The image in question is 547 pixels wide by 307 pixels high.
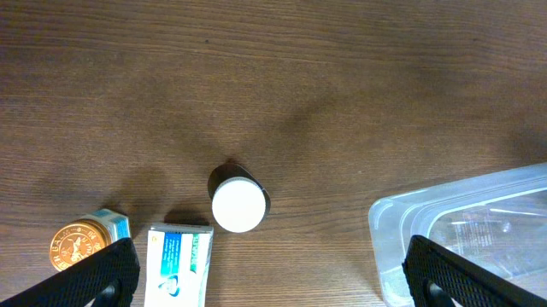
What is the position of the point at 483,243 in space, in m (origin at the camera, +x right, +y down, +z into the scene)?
(0.221, 0.095, 0.291)

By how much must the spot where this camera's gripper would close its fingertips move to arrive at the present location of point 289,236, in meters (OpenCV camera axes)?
(0.015, 0.046, 0.173)

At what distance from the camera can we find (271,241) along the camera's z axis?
0.266 metres

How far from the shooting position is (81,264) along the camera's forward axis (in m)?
0.073

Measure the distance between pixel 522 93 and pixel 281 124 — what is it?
10.73 inches

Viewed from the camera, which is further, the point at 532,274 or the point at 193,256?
the point at 532,274

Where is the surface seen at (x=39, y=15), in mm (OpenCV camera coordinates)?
(-214, -126, 250)

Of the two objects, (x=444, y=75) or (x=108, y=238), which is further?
(x=444, y=75)

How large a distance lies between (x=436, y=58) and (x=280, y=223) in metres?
0.239

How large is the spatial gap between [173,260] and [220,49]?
0.195m

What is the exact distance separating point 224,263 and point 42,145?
196mm

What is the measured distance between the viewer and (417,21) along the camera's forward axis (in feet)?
0.961

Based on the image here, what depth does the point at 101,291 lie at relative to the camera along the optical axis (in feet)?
0.249

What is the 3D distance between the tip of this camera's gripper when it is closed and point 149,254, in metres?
0.169

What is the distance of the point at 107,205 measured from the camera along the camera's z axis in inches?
9.85

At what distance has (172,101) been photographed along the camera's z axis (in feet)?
0.854

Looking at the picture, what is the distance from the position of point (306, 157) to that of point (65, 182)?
0.222m

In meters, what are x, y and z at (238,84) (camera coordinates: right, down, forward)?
(-0.035, -0.067, 0.268)

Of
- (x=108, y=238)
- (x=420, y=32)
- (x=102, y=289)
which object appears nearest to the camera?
(x=102, y=289)

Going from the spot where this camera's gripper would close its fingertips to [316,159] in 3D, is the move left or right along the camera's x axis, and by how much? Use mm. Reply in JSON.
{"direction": "right", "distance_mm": 42}

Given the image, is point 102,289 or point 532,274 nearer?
point 102,289

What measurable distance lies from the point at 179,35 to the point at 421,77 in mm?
250

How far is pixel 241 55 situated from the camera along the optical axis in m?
0.270

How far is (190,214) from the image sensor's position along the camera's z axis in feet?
0.847

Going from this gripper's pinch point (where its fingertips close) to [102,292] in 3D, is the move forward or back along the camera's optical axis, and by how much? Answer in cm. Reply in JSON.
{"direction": "back", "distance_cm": 1.8}

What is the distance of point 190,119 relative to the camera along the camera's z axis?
262mm

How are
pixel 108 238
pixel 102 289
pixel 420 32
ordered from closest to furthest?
pixel 102 289 → pixel 108 238 → pixel 420 32
